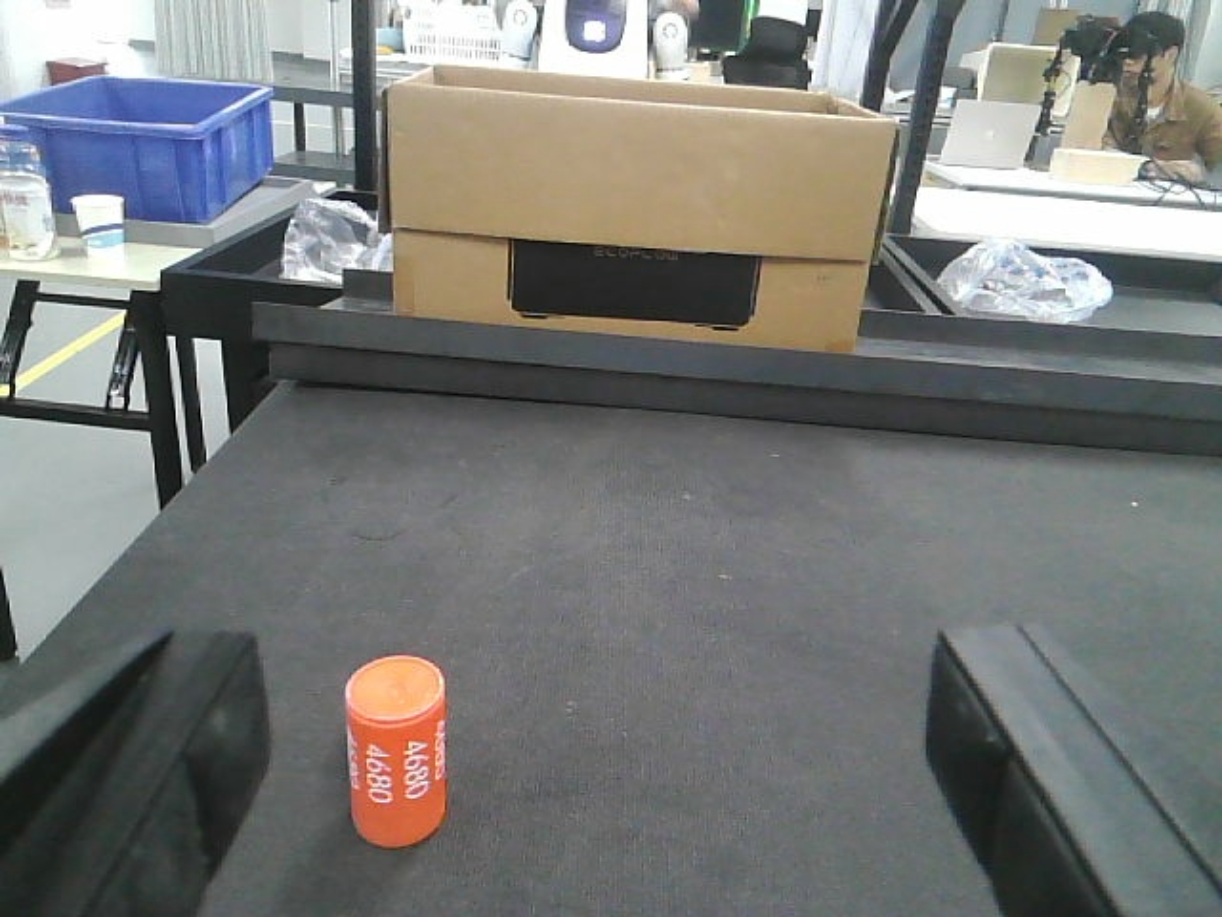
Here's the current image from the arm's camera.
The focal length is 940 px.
Prompt: distance camera the cardboard box at pixel (642,209)
Give it in m.
Response: 0.875 metres

Prompt: If you measured the longest edge of the cardboard box at pixel (642,209) and of the orange canister, which would be greater?
Response: The cardboard box

Prompt: Estimate the orange canister's real width, not how big it looks in the image. Give it in m.
Response: 0.043 metres

Prompt: What is the true 3D distance from the orange canister at pixel (396,692) to the cardboard box at pixel (642,209), in m?
Response: 0.558 metres

Prompt: How far is the orange canister from where the picture was taken, in m?
Response: 0.441 metres

